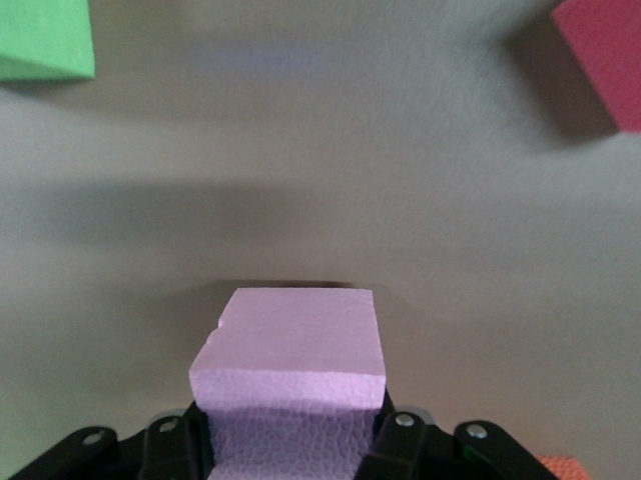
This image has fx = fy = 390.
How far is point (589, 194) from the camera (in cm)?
17.3
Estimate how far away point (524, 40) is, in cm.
15.9
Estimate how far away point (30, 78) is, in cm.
17.6
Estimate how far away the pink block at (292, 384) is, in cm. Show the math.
Physical span ≈ 5.7 cm
Opposite edges: (191, 384), (385, 384)
Span in pixels = 385 − 191 = 194 px
Distance = focal length × physical span / span in pixels = 390 × 5.7 / 194 = 11.5 cm
